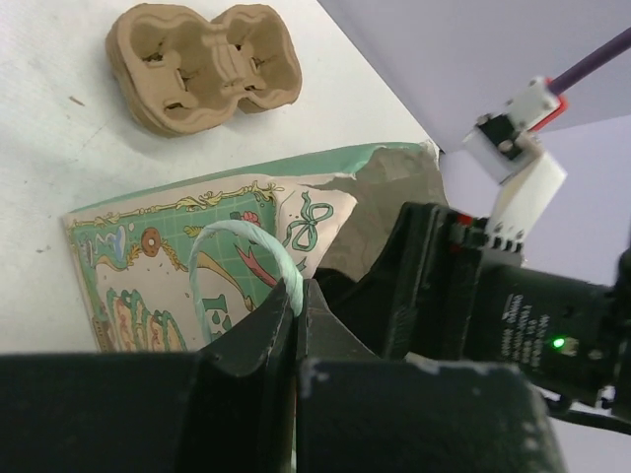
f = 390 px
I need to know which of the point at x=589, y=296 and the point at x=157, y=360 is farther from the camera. Depth comparison of the point at x=589, y=296 and the point at x=157, y=360: the farther is the point at x=589, y=296.
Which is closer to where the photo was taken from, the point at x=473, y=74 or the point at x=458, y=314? Measured from the camera, the closer of the point at x=473, y=74 and the point at x=458, y=314 is the point at x=458, y=314.
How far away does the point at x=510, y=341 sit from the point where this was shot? The point at x=510, y=341 appears at a camera distance of 7.0 in.
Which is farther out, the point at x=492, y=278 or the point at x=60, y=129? Of the point at x=492, y=278 and the point at x=60, y=129, the one farther from the camera is the point at x=60, y=129.
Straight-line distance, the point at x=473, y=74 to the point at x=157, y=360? The direct distance between the point at x=473, y=74 and the point at x=157, y=360 works out to 32.4 in.
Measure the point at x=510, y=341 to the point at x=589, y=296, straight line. Measured in 3D, the distance from the point at x=510, y=341 to the point at x=589, y=296 is 1.5 in.
